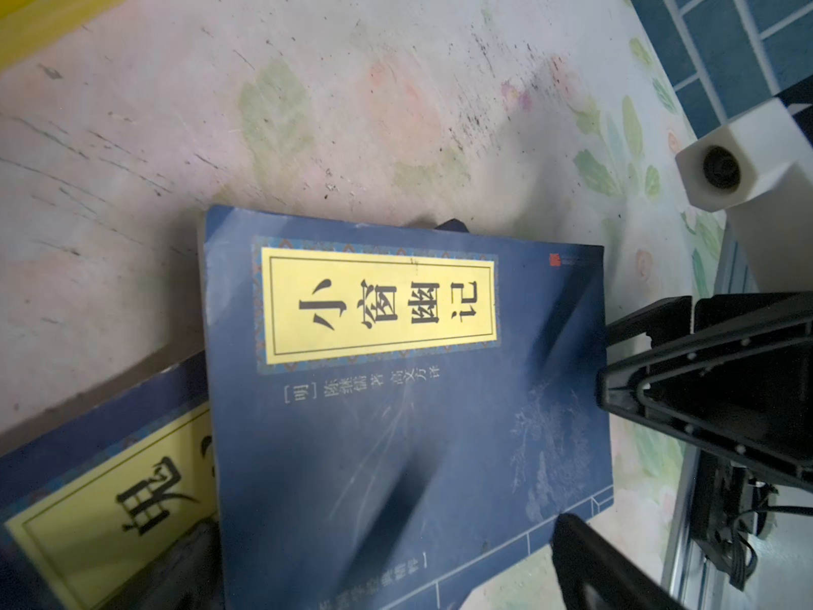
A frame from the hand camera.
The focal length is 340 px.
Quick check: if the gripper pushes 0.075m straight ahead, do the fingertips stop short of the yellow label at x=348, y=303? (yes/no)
No
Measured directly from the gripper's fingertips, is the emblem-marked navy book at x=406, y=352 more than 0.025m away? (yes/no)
Yes
